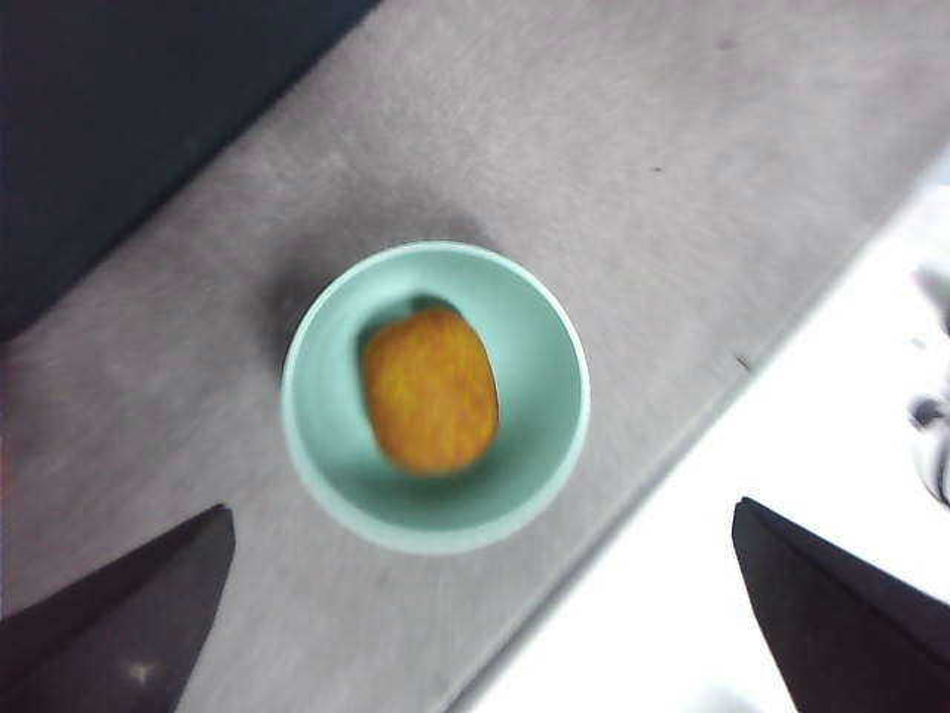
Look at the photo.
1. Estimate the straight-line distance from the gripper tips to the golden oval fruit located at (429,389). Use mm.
153 mm
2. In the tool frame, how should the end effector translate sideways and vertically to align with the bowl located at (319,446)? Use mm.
left by 68 mm, down by 57 mm
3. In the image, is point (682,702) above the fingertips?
no
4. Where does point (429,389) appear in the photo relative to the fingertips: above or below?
above
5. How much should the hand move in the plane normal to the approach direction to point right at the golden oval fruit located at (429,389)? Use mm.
left by 24 mm, down by 37 mm
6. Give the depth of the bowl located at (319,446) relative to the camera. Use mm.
270 mm
